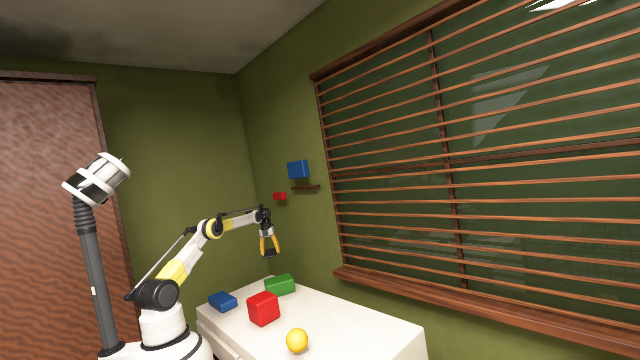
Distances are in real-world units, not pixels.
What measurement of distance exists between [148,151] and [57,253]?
107.7 centimetres

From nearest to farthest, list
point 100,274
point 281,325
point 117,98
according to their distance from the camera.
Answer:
point 100,274 < point 281,325 < point 117,98

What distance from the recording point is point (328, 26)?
1965 mm

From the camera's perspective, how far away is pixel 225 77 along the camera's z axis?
9.751 feet

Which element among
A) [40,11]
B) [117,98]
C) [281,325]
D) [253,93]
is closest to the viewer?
[281,325]

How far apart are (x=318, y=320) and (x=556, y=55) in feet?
4.94

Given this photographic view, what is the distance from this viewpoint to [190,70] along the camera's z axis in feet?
9.02

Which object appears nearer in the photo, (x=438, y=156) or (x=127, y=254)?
(x=438, y=156)

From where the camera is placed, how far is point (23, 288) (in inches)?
60.14

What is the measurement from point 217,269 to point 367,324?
1871mm

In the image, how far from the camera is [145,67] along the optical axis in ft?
8.23

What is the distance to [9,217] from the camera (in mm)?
1512

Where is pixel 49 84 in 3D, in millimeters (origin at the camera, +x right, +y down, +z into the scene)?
(-1523, -538, 1648)

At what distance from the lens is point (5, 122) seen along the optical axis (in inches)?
60.07

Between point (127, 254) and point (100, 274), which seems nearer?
point (100, 274)

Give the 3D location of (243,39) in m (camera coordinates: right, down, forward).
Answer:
(-0.603, -1.107, 2.306)

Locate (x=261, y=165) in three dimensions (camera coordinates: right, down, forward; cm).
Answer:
(-58.4, -14.5, 291.9)

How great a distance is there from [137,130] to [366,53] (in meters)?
1.96

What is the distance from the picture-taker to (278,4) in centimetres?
190.3

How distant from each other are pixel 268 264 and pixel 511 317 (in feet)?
7.70

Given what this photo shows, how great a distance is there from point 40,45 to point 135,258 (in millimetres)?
1619

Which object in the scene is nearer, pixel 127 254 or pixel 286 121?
pixel 127 254

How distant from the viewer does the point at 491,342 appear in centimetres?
148.3
